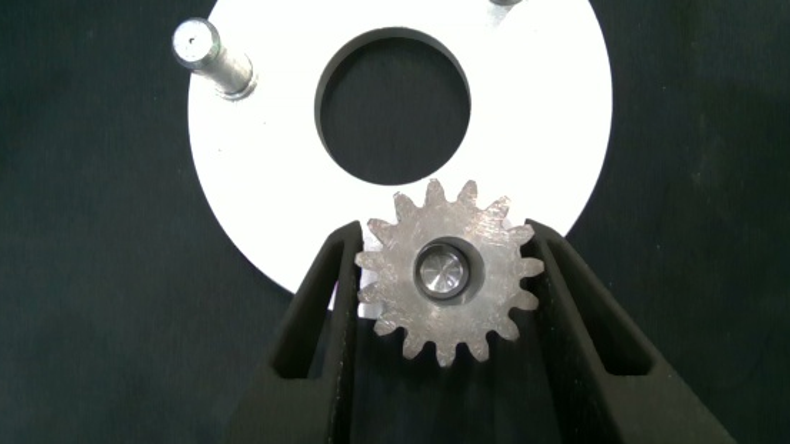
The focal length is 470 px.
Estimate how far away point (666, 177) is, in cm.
14.8
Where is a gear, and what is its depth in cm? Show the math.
Location: (450, 266)
Edges: (379, 278), (541, 265)
Span in the image = sqrt((541 - 379)^2 + (278 - 265)^2) = 163 px
Real span: about 3.5 cm
Distance = focal length * real span / span in the image = 470 * 3.5 / 163 = 10.1 cm
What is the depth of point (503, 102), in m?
0.146
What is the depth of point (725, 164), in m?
0.146
